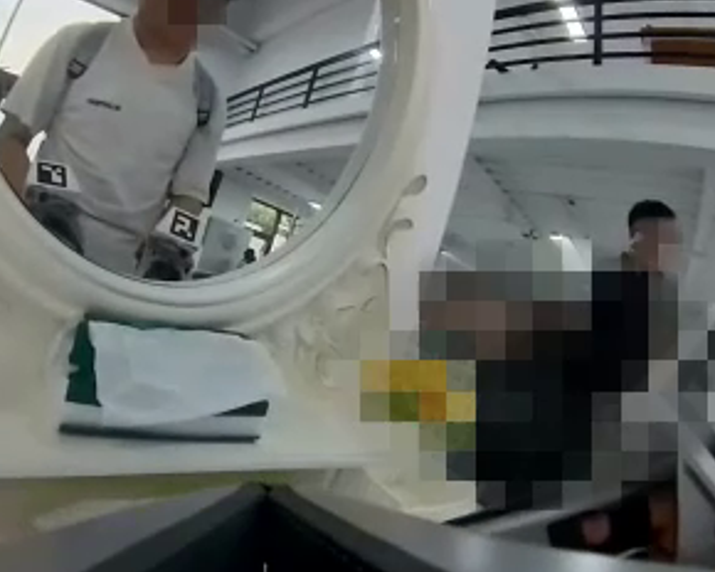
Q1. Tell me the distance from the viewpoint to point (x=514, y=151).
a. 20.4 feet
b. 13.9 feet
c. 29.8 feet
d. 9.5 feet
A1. d.

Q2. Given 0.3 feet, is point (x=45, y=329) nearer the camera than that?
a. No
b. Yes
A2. a.

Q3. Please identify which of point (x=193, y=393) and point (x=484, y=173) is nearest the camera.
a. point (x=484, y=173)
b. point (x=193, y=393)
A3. b.

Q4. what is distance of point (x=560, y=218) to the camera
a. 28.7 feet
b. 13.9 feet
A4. b.

